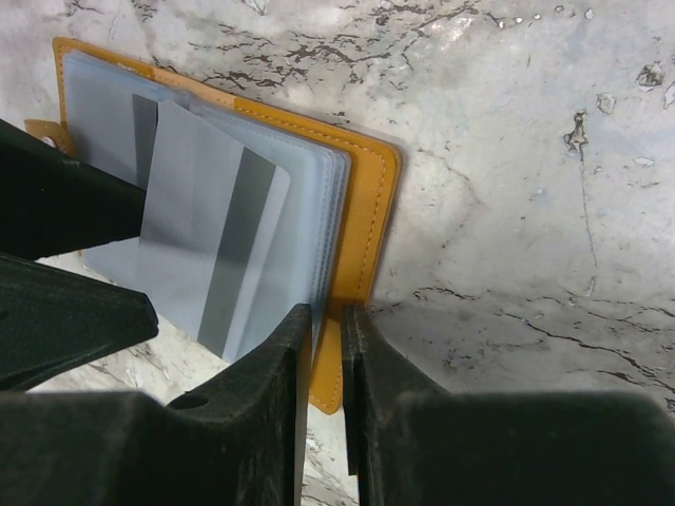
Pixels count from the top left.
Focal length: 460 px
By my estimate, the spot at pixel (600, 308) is 112 mm from the camera.
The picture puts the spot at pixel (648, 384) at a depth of 111 mm.
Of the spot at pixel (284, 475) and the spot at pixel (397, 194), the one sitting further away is the spot at pixel (397, 194).
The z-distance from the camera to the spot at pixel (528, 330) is 123 mm.
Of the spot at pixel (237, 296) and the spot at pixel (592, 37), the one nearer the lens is the spot at pixel (592, 37).
